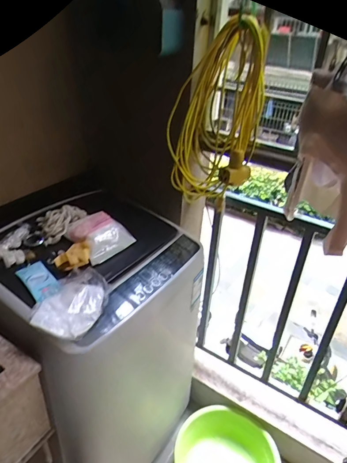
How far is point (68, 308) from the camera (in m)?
0.669
